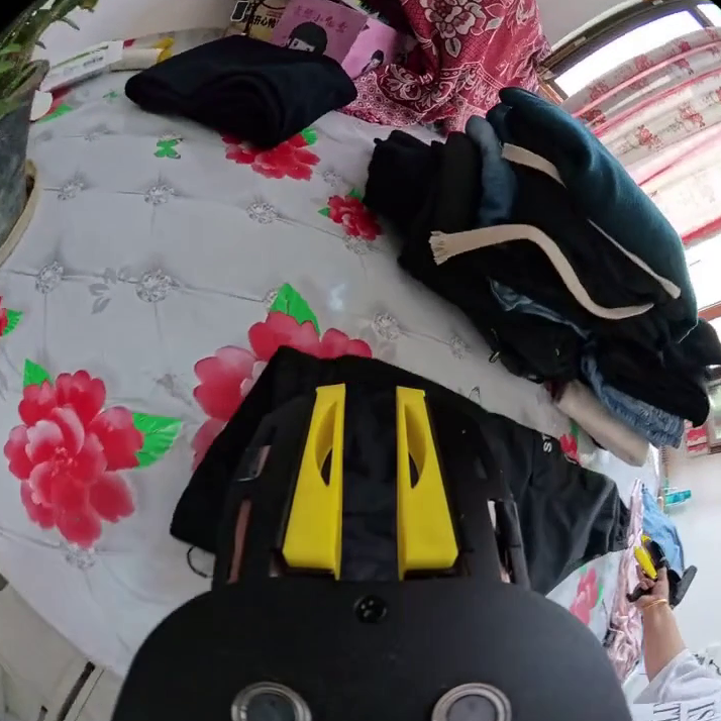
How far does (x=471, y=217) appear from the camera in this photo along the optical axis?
26.1cm

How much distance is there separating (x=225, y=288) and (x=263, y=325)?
4.8 centimetres

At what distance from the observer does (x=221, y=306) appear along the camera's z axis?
0.225 metres

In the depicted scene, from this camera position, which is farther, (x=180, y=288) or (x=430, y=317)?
(x=430, y=317)

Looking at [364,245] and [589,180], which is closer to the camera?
[589,180]

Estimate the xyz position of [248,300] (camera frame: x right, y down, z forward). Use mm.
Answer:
(-98, -54, 239)

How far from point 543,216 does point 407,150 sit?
18.7cm

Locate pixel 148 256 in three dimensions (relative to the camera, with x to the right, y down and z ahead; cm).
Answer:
(-18.7, -9.5, 20.5)

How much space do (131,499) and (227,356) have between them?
13.2 cm

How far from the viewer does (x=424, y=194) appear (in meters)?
0.296

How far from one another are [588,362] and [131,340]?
1.903 feet

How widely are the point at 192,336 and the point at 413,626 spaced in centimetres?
23.4

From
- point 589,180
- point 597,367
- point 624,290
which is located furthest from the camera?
point 597,367

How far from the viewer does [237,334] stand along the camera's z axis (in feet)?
0.740

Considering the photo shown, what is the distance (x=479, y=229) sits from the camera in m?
0.238

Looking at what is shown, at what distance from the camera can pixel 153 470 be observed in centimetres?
16.4

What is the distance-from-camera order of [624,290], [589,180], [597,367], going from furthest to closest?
[597,367], [624,290], [589,180]

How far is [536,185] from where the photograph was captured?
0.700 ft

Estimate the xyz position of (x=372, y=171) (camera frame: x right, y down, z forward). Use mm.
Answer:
(11, -235, 312)

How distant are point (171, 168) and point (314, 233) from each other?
0.188 m

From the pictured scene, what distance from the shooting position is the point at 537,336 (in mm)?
331

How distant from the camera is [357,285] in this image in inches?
11.91

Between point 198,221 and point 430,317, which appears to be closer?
point 198,221
